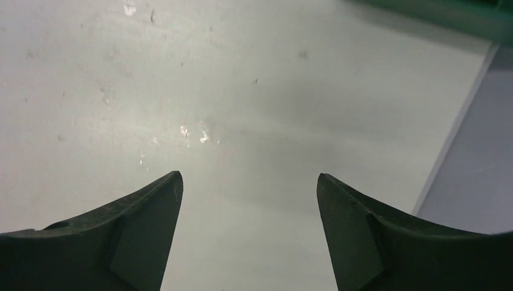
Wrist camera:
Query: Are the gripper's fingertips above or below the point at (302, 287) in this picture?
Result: above
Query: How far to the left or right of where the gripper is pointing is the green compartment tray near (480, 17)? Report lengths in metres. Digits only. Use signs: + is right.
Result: +0.215
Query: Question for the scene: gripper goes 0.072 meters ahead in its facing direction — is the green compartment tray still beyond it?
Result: yes
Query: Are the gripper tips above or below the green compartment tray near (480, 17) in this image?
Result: below
